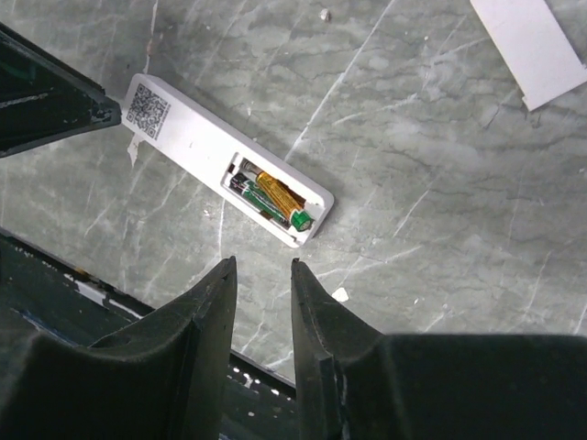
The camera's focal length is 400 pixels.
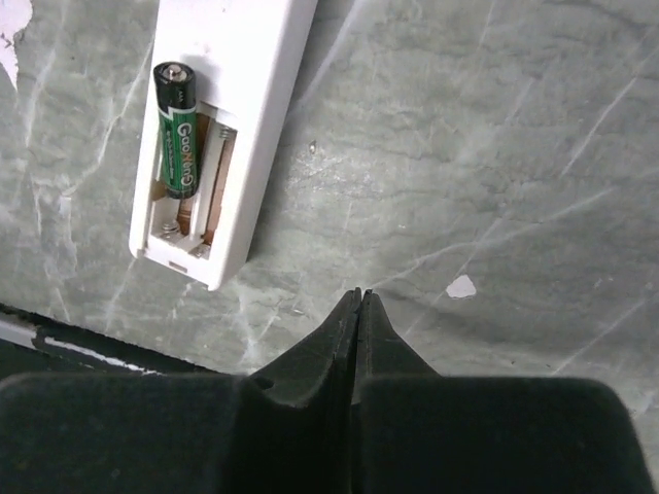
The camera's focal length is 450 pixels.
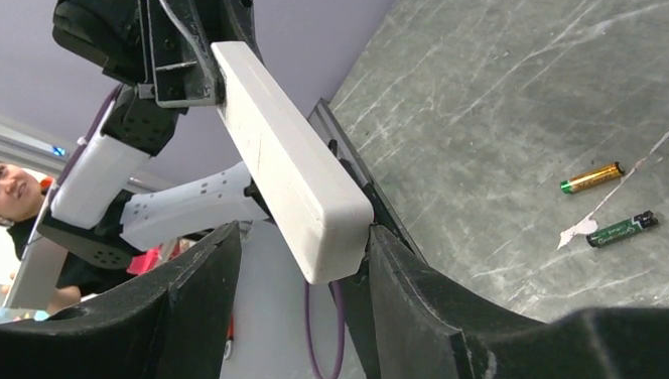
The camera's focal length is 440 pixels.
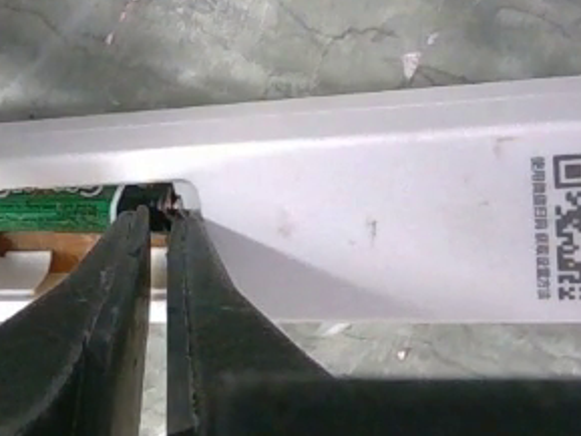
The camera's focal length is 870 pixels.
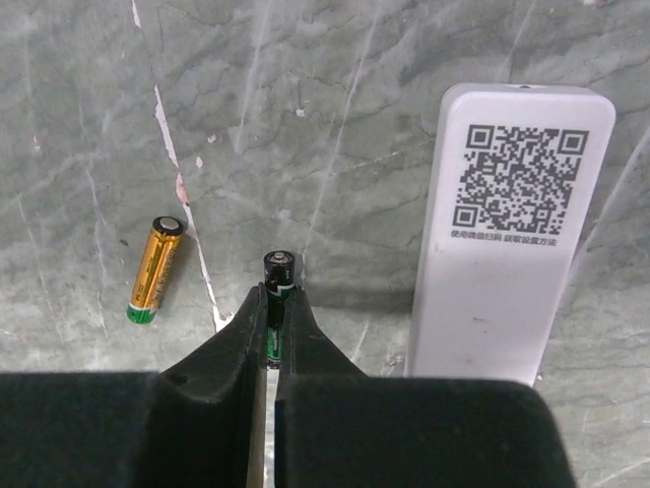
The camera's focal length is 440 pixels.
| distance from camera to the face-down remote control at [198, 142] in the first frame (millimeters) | 236 |
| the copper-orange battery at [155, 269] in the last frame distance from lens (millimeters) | 148 |
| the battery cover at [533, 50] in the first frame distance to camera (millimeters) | 183 |
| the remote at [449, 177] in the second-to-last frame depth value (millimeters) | 135 |
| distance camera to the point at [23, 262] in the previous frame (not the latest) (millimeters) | 170 |
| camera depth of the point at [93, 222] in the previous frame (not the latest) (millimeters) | 154 |
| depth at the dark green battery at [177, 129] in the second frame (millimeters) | 128 |
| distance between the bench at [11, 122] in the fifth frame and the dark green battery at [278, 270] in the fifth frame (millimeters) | 103 |
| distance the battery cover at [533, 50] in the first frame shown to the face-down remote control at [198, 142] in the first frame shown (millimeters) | 177 |
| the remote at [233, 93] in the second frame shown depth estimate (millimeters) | 125 |
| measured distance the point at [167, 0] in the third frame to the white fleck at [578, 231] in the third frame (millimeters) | 325 |
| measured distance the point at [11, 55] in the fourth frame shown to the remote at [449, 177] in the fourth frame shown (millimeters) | 86 |
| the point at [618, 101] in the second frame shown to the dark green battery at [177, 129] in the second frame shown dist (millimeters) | 122 |
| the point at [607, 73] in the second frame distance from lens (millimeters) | 113 |
